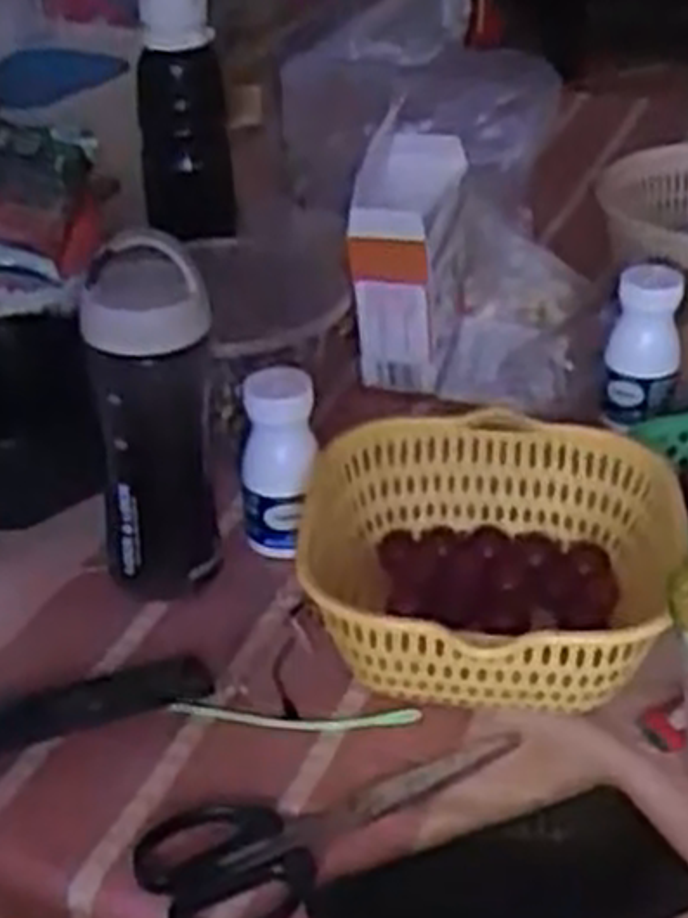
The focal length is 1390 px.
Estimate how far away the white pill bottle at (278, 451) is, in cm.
82.4
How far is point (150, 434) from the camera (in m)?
0.745
